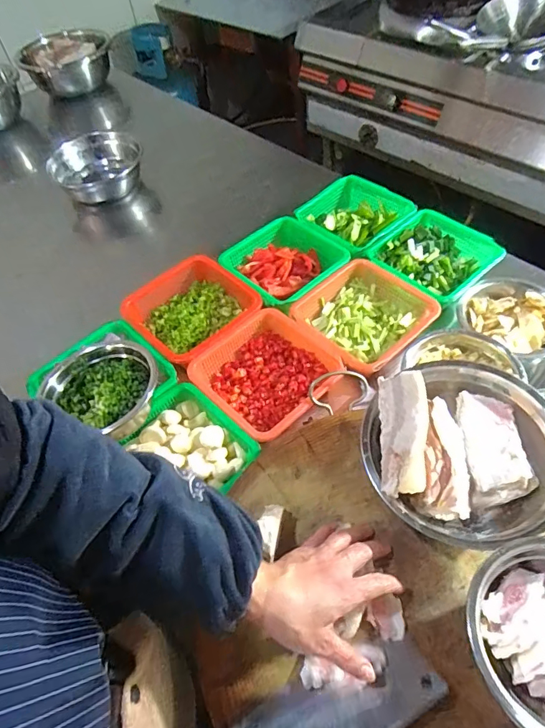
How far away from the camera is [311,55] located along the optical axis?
1611mm

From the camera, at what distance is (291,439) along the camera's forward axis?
1.792 ft

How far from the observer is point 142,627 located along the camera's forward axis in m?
0.39

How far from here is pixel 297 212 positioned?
838 millimetres

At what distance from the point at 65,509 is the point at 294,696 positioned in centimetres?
26.3

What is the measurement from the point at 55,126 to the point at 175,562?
1340mm

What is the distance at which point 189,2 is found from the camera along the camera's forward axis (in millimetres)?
2161

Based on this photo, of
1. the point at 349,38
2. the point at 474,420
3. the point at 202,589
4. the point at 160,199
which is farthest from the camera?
the point at 349,38

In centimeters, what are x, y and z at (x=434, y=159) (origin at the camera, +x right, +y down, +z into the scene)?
(55.4, -69.8, 155.9)

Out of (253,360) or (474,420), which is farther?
(253,360)

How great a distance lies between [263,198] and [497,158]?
775 millimetres

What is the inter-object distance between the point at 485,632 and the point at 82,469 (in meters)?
0.36

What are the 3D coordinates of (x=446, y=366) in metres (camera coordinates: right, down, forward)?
(0.200, 0.003, 0.520)

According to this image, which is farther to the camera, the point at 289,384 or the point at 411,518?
the point at 289,384

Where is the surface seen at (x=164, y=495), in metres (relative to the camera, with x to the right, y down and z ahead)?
(-0.085, 0.103, 0.351)

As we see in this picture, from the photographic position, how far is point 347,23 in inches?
73.28

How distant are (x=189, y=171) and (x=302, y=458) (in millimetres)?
793

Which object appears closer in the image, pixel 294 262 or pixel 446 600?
pixel 446 600

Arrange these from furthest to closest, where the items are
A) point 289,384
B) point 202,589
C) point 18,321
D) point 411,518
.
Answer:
point 18,321, point 289,384, point 411,518, point 202,589

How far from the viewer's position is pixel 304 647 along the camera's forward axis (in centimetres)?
36.2

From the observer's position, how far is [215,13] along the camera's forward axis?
2247 mm

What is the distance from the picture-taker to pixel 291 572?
15.15 inches

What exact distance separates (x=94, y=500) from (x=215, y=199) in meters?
0.88
